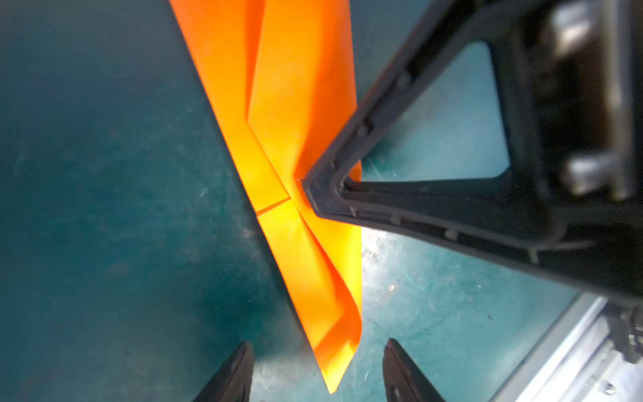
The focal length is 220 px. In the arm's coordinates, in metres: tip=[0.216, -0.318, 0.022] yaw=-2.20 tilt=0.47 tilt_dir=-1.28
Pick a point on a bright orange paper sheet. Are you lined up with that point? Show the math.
Bright orange paper sheet: at (271, 51)
Where the gripper would land: (308, 328)
Error right in the picture ≈ -0.017 m
Error up in the picture ≈ 0.108 m
Picture right, in the arm's axes = (cos(yaw), sin(yaw)) = (cos(-2.20), sin(-2.20)) = (-0.589, -0.808)
Picture up, in the arm's axes = (-sin(yaw), cos(yaw)) = (0.808, -0.589)
Move = error right × picture right + error up × picture up = -0.017 × (-0.589, -0.808) + 0.108 × (0.808, -0.589) = (0.097, -0.050) m
Goal = tip + move = (0.216, -0.318) + (0.097, -0.050) = (0.313, -0.368) m
Length of the move = √(0.097² + (-0.050)²) = 0.109 m
Lined up (within 0.02 m)? 0.109 ≥ 0.02, so no
